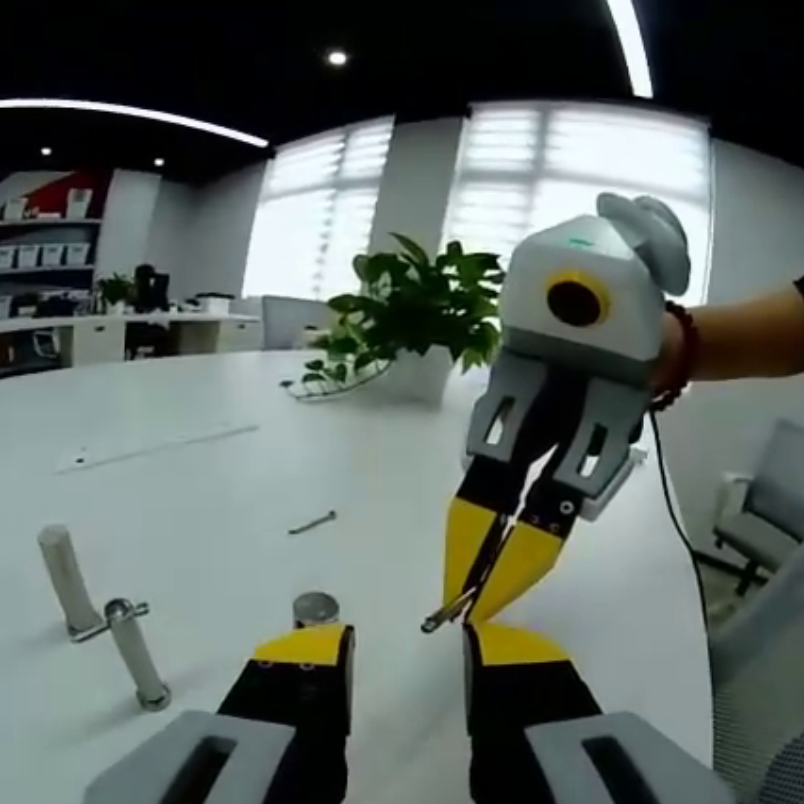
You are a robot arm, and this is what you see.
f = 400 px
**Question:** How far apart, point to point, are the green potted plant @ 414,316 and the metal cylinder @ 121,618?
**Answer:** 28.7 inches

